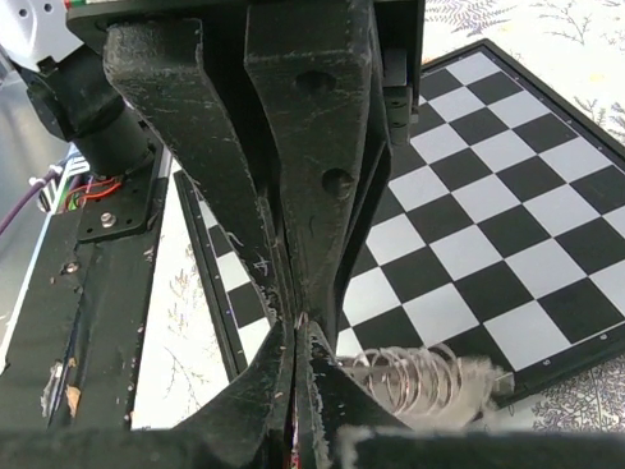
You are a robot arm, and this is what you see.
**I want to know how far pixel [329, 312] is from the camera.**
0.170 m

**Is pixel [8, 161] more than 0.3 m from where the picture was taken? True or false?**
True

**Pick the farther one: pixel [248, 265] or pixel [473, 387].**
Pixel [473, 387]

**Would you say pixel [349, 53] sits under 0.05 m away from the camera? True or false?**
False

**Does pixel [283, 210] sit beyond the 0.08 m mark from the camera? True or false?**
True

**is the camera less than 0.6 m away from pixel [490, 304]
True or false?**
True

**From pixel [8, 161], how far is pixel [283, 210]?**
0.606 m

